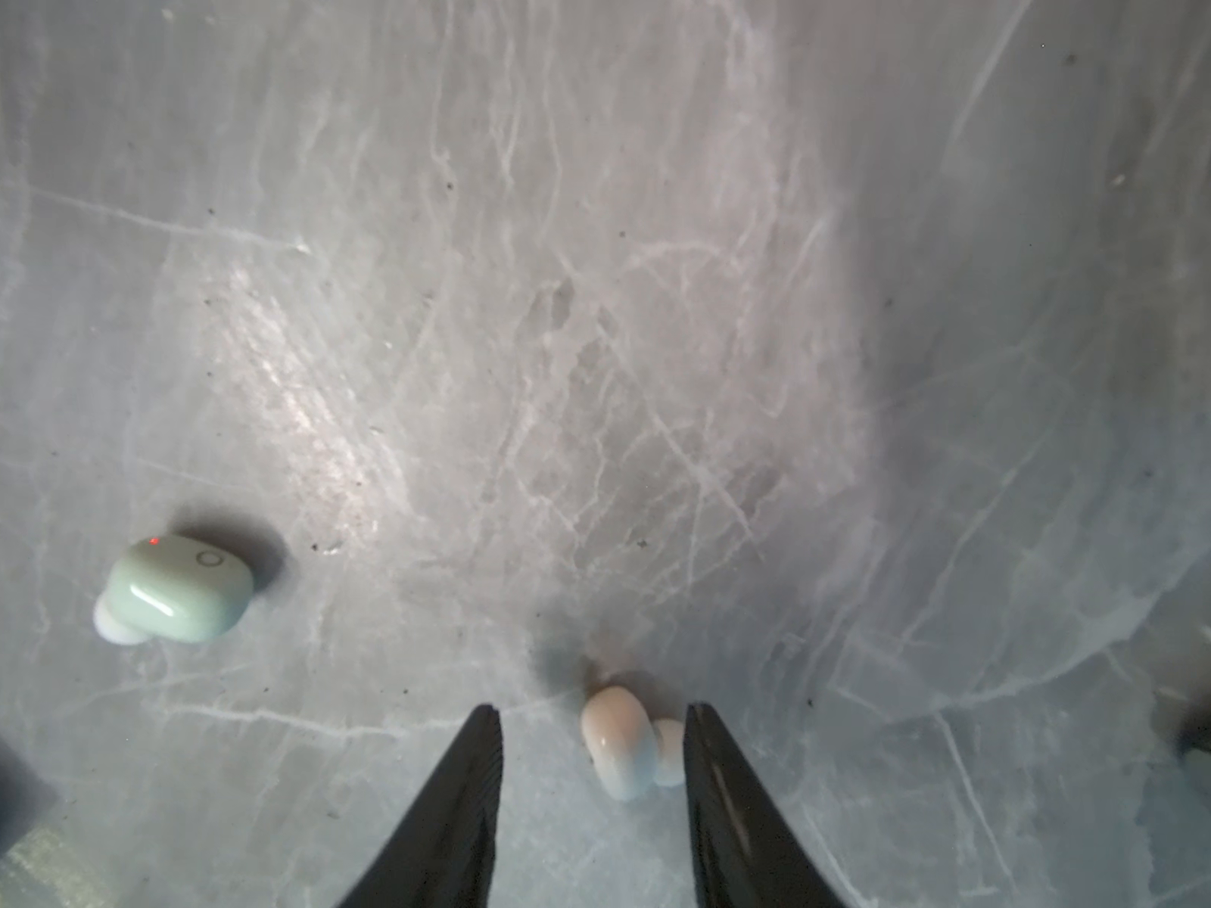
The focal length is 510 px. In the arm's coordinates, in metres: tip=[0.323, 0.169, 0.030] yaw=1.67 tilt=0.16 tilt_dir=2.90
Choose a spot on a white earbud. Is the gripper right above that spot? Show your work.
White earbud: at (618, 750)
Spot straight below the gripper: (582, 660)
Offset right in the picture ≈ 0.007 m
Offset up in the picture ≈ -0.012 m
Picture right, in the arm's axes = (cos(yaw), sin(yaw)) = (cos(1.67), sin(1.67)) = (-0.099, 0.995)
Picture up, in the arm's axes = (-sin(yaw), cos(yaw)) = (-0.995, -0.099)
Move = offset right · picture right + offset up · picture up = 0.007 · (-0.099, 0.995) + (-0.012) · (-0.995, -0.099) = (0.011, 0.008) m
New position = tip + move = (0.323, 0.169) + (0.011, 0.008) = (0.334, 0.177) m
Length of the move = √(0.011² + 0.008²) = 0.014 m
Lined up (within 0.02 m)? 0.014 < 0.02, so yes
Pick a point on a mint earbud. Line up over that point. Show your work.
Mint earbud: at (173, 589)
Spot straight below the gripper: (582, 660)
Offset right in the picture ≈ -0.071 m
Offset up in the picture ≈ 0.027 m
Picture right, in the arm's axes = (cos(yaw), sin(yaw)) = (cos(1.67), sin(1.67)) = (-0.099, 0.995)
Picture up, in the arm's axes = (-sin(yaw), cos(yaw)) = (-0.995, -0.099)
Move = offset right · picture right + offset up · picture up = -0.071 · (-0.099, 0.995) + 0.027 · (-0.995, -0.099) = (-0.020, -0.073) m
New position = tip + move = (0.323, 0.169) + (-0.020, -0.073) = (0.303, 0.096) m
Length of the move = √((-0.020)² + (-0.073)²) = 0.076 m
Lined up to begin with (within 0.02 m)? 0.076 ≥ 0.02, so no
